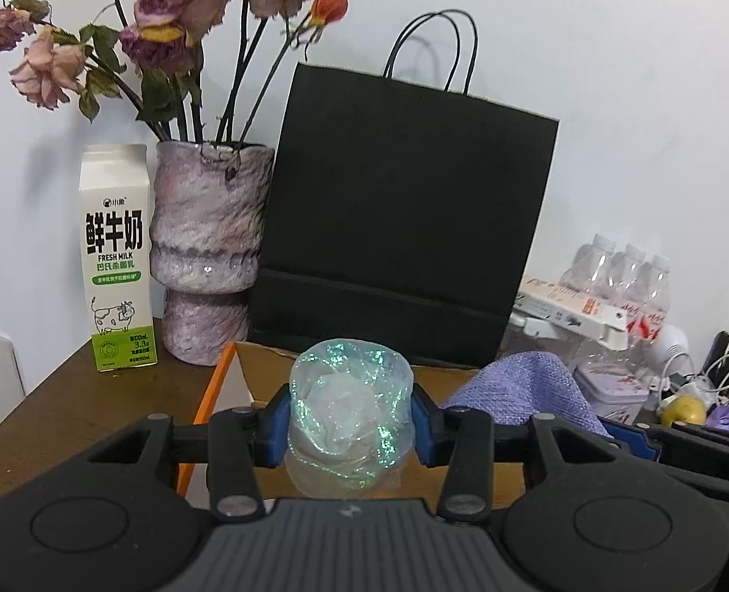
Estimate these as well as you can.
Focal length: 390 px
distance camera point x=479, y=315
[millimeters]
approximately 378 millimeters
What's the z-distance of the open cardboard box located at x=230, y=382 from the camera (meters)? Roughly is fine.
approximately 0.31 meters
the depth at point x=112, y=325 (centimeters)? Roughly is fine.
approximately 34 centimeters
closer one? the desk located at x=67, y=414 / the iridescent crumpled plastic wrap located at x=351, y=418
the iridescent crumpled plastic wrap
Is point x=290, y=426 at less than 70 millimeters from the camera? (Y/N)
N
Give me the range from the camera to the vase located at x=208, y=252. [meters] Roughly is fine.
approximately 0.35 meters
